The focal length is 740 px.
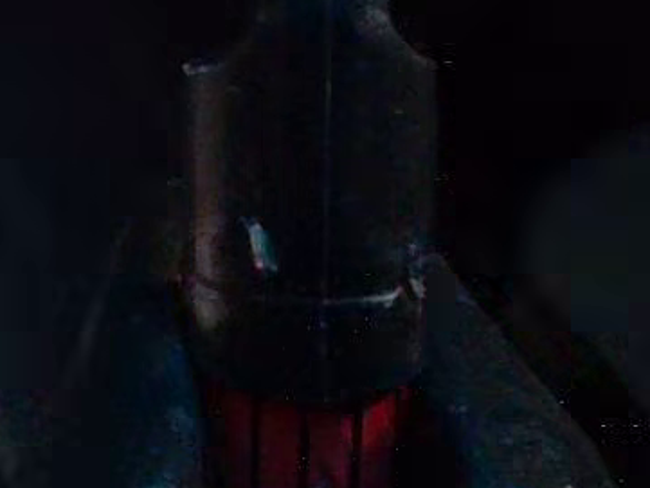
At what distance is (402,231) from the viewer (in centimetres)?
6.2

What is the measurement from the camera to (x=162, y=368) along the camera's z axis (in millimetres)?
60

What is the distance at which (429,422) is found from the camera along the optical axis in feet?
0.212

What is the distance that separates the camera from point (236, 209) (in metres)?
0.061

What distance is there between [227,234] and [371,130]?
0.015 metres

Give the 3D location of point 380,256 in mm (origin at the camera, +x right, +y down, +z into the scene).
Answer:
(4, 1, 61)

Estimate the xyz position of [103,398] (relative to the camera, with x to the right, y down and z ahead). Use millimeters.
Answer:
(-18, 12, 57)

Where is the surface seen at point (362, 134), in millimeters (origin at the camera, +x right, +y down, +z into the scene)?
(3, -9, 60)

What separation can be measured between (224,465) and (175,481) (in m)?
0.011

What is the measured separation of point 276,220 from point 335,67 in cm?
1.3

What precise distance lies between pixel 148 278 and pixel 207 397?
0.041 feet

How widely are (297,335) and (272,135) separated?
0.016 meters

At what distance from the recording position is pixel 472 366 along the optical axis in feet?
0.223

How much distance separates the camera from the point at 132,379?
0.059m

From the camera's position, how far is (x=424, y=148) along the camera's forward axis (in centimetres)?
6.4

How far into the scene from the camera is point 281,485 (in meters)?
0.063

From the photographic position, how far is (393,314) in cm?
6.2
